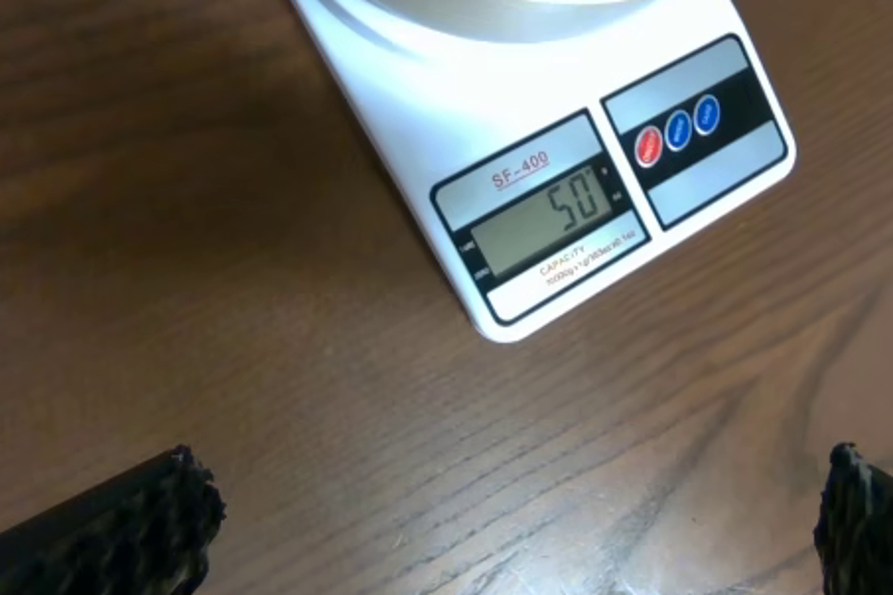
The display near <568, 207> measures 0.019 meters across.
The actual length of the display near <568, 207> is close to 0.050 meters.
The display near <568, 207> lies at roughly 0.231 meters from the camera.
